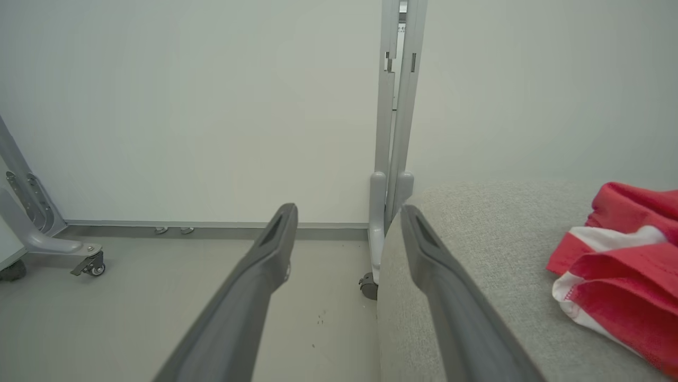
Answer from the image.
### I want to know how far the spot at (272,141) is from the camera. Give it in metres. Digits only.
0.622

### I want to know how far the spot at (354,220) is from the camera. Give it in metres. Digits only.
0.725

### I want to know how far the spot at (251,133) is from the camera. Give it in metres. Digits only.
0.614

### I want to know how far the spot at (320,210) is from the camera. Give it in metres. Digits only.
0.714

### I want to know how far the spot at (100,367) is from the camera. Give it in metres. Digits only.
0.475

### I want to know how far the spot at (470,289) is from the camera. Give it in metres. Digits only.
0.070

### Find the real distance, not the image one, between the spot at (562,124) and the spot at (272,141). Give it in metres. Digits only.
0.664

